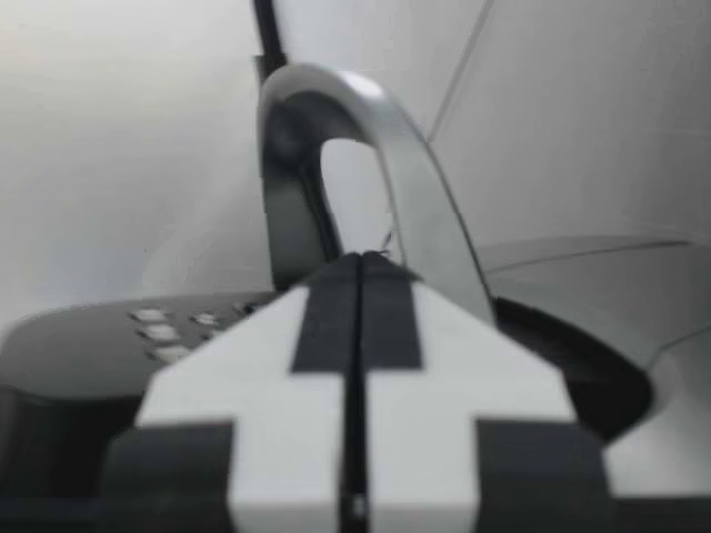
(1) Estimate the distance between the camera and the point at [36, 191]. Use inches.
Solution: roughly 32.7 inches
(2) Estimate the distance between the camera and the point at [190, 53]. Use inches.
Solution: roughly 31.4 inches
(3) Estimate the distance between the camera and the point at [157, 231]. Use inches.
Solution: roughly 33.4 inches
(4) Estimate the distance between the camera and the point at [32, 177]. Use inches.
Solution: roughly 32.5 inches
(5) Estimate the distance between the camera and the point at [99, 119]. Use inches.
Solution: roughly 31.9 inches
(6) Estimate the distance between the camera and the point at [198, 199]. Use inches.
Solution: roughly 33.0 inches
